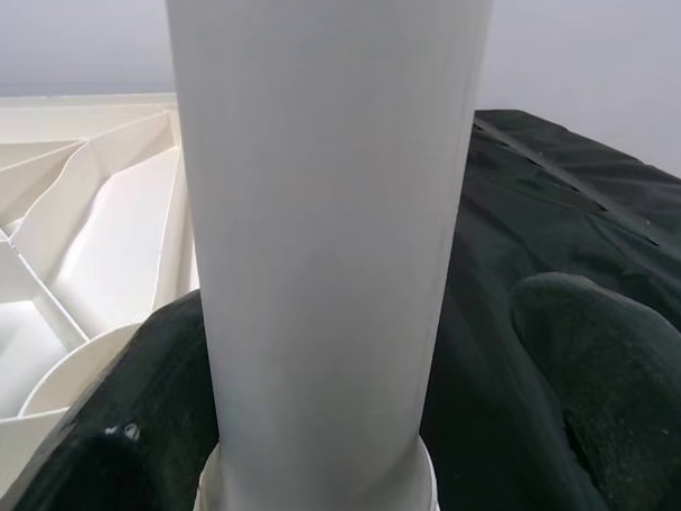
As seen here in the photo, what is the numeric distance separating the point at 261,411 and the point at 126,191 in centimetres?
30.3

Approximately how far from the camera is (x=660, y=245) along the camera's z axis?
235mm

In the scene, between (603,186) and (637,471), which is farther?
(603,186)

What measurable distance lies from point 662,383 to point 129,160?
40.2 cm

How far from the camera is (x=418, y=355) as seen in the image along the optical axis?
2.62 inches

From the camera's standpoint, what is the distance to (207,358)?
69 mm

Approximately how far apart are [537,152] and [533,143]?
3.1cm

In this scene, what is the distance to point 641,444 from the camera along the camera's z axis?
0.062 m

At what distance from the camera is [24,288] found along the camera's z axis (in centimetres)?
20.7

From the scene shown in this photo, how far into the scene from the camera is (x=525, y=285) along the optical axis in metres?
0.092

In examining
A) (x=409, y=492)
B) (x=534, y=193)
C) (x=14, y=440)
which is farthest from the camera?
(x=534, y=193)

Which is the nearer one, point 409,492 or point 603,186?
point 409,492

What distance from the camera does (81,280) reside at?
8.62 inches

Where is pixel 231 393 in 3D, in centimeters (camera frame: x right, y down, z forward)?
(-1.6, 2.0, 6.6)

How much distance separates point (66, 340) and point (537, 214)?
0.254 metres

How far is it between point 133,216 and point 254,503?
24.9 centimetres

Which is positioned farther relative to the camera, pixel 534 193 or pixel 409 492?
pixel 534 193

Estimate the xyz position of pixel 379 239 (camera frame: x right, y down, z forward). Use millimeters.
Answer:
(5, -2, 55)

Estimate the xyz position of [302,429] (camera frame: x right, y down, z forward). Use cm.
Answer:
(-0.5, 2.5, 6.4)

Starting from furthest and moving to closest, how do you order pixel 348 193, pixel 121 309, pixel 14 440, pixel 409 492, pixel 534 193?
pixel 534 193 > pixel 121 309 > pixel 14 440 > pixel 409 492 > pixel 348 193

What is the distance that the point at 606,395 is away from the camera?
0.225 feet

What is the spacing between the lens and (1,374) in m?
0.170

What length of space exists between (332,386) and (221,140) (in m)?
0.035
